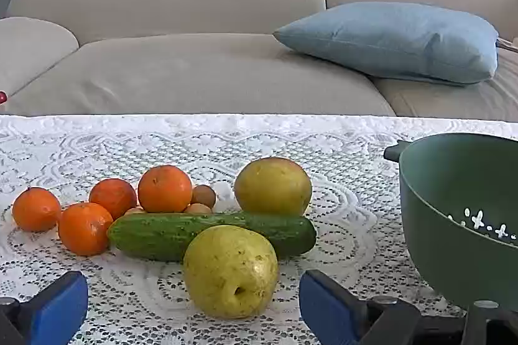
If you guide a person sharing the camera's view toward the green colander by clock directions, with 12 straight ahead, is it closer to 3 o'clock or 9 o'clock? 3 o'clock.
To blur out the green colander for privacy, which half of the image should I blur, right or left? Right.
